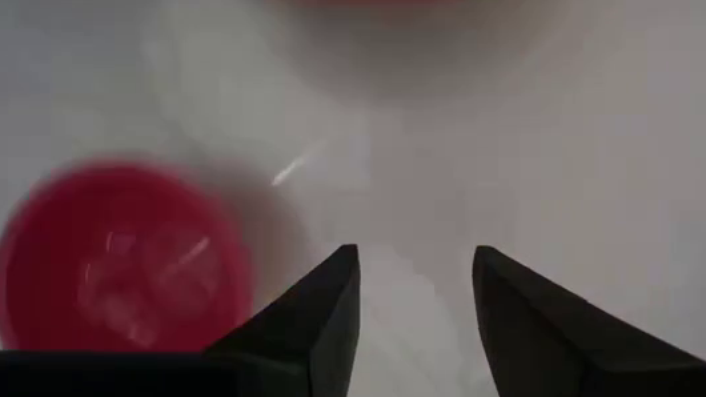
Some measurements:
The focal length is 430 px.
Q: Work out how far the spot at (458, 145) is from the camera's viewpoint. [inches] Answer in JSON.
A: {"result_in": 8.9}
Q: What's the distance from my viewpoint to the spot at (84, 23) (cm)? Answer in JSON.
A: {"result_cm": 24.4}
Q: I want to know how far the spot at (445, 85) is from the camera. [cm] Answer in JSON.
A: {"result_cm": 22.3}
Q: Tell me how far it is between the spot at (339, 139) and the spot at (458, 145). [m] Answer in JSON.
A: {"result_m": 0.064}
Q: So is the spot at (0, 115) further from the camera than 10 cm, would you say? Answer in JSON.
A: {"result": true}
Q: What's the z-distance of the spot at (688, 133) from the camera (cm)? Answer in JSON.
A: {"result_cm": 21.1}
